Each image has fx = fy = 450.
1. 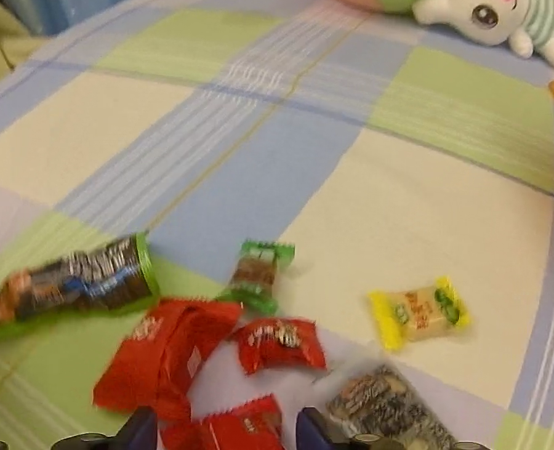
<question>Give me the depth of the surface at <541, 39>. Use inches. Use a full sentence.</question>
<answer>By my estimate, the surface at <541, 39> is 17 in from the camera.</answer>
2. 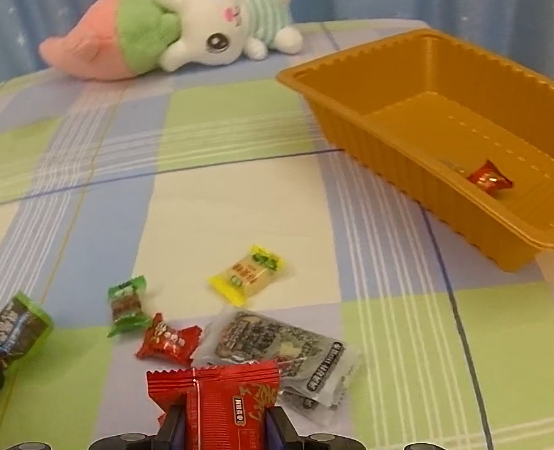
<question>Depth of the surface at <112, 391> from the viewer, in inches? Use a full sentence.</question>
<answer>The distance from the camera to the surface at <112, 391> is 10 in.</answer>
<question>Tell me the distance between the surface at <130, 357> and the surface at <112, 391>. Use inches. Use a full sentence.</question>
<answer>Measured in 3D, the distance from the surface at <130, 357> to the surface at <112, 391> is 1 in.</answer>
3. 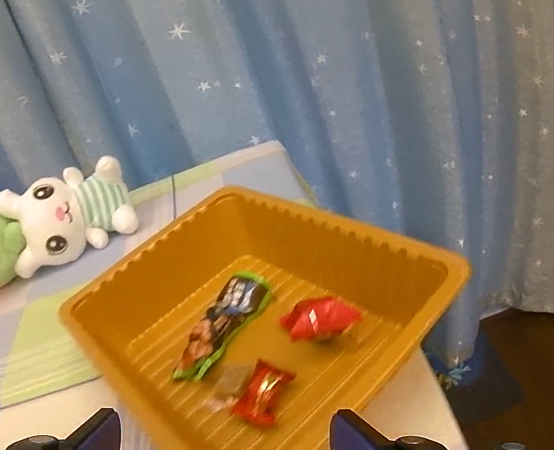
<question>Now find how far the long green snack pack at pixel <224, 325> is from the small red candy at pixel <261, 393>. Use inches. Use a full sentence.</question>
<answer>The segment joining the small red candy at pixel <261, 393> and the long green snack pack at pixel <224, 325> has a length of 3 in.</answer>
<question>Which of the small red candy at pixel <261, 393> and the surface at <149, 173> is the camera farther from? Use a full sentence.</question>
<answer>Out of the small red candy at pixel <261, 393> and the surface at <149, 173>, the one further from the camera is the surface at <149, 173>.</answer>
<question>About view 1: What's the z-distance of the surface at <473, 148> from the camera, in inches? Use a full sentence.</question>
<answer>From the lens, the surface at <473, 148> is about 12 in away.</answer>
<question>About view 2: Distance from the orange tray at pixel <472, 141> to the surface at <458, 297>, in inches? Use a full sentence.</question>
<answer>distance from the surface at <458, 297> to the orange tray at pixel <472, 141> is roughly 8 in</answer>
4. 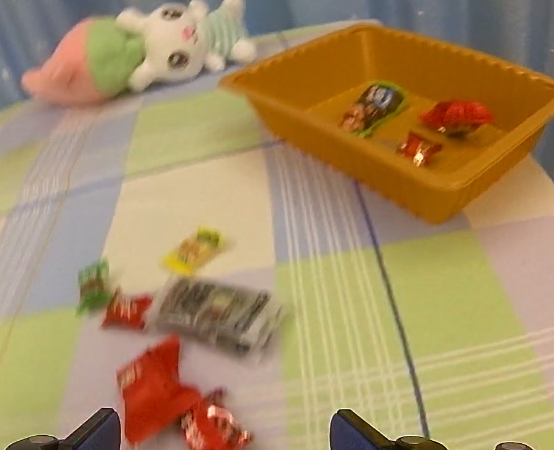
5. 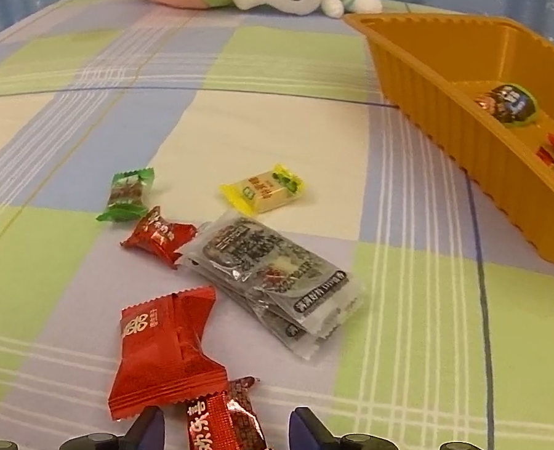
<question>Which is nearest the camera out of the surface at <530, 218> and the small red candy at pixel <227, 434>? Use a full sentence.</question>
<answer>Comparing the surface at <530, 218> and the small red candy at pixel <227, 434>, the smaller distance from the camera belongs to the small red candy at pixel <227, 434>.</answer>
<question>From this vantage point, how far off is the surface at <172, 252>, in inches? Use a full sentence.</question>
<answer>The scene depth at the surface at <172, 252> is 9 in.</answer>
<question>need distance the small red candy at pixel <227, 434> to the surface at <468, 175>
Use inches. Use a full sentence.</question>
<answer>The actual distance between the small red candy at pixel <227, 434> and the surface at <468, 175> is close to 9 in.</answer>
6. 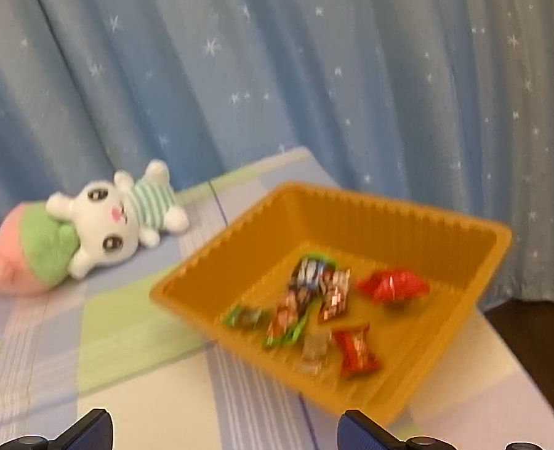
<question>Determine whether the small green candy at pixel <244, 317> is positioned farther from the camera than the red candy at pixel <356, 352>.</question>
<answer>yes</answer>
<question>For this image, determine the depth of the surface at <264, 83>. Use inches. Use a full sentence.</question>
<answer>The camera's distance to the surface at <264, 83> comes out to 31 in.</answer>
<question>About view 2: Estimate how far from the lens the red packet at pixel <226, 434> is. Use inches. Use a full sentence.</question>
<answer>The camera sees the red packet at pixel <226, 434> at a depth of 5 in.</answer>
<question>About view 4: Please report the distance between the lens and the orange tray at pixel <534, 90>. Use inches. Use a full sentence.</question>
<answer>The photo places the orange tray at pixel <534, 90> at a depth of 14 in.</answer>
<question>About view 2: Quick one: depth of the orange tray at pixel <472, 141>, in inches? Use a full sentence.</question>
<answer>The range from the camera to the orange tray at pixel <472, 141> is 16 in.</answer>
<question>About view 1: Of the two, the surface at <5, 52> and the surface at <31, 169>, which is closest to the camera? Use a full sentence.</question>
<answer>Between the surface at <5, 52> and the surface at <31, 169>, the one closer to the camera is the surface at <31, 169>.</answer>
